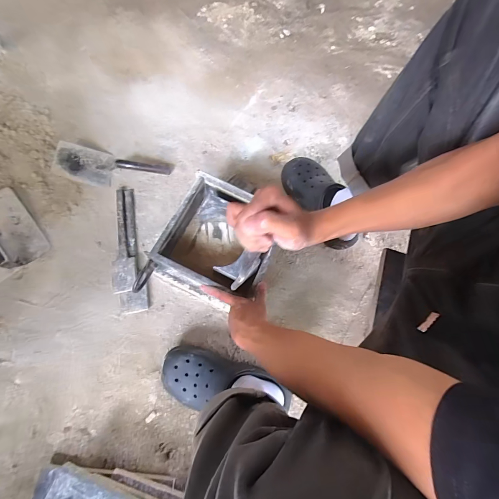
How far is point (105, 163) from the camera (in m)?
0.718
